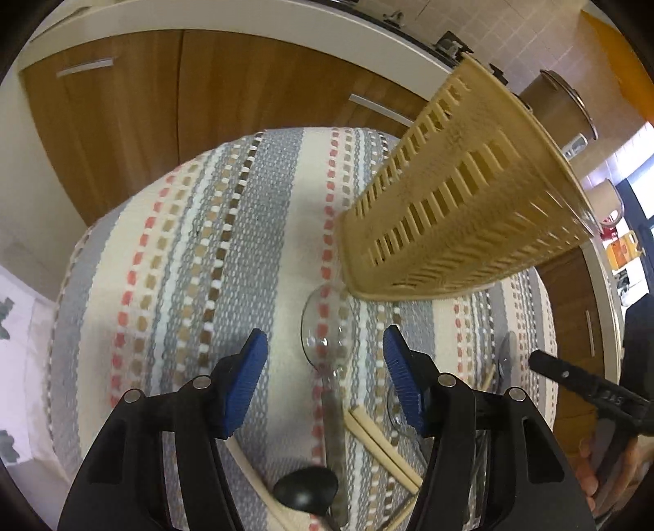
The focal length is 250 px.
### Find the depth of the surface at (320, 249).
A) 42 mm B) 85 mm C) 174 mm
C

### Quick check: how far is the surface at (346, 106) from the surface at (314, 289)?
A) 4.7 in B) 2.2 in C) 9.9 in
C

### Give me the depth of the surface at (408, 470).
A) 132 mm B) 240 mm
A

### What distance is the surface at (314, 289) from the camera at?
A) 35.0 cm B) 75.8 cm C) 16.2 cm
C

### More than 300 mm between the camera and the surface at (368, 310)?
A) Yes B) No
B

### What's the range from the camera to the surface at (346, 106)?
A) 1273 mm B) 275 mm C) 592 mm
B

